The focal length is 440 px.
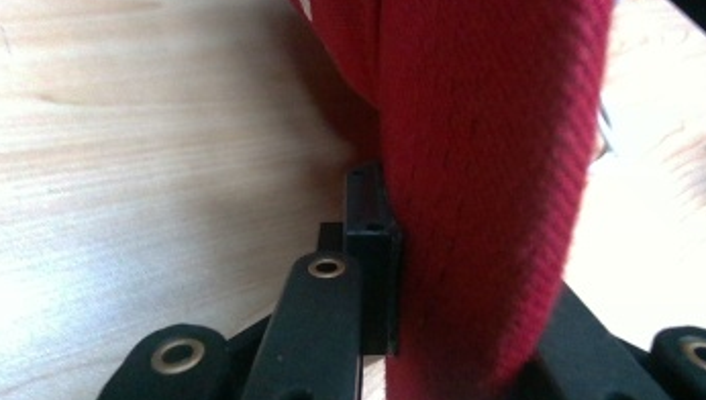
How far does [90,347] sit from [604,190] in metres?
0.26

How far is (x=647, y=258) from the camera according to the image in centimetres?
23.3

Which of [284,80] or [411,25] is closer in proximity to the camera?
[411,25]

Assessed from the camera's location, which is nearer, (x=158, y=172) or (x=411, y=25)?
(x=411, y=25)

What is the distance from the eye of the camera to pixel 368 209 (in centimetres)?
8.9

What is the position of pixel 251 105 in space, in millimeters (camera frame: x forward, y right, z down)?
(193, -44, -42)

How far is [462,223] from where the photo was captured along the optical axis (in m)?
0.07

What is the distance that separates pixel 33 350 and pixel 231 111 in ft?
0.36

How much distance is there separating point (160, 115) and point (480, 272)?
0.493ft

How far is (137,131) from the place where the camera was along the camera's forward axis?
166mm

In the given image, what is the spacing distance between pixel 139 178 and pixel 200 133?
3.1cm

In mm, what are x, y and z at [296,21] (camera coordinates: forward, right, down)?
(236, -30, -97)

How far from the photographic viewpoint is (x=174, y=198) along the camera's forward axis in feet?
0.52

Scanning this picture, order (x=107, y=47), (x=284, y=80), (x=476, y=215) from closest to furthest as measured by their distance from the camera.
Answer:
1. (x=476, y=215)
2. (x=107, y=47)
3. (x=284, y=80)

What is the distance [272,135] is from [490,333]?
0.14 meters

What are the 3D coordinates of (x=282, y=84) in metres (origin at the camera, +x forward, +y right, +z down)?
(0.207, -0.033, -0.054)

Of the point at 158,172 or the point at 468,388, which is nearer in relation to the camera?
the point at 468,388

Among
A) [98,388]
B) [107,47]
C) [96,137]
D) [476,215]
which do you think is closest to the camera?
[476,215]

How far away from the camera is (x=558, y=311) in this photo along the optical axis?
6.8 cm

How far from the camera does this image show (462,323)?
70 mm

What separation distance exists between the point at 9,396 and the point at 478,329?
0.392 feet

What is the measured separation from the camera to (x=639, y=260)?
0.753 feet

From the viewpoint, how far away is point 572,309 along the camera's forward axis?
0.224 ft
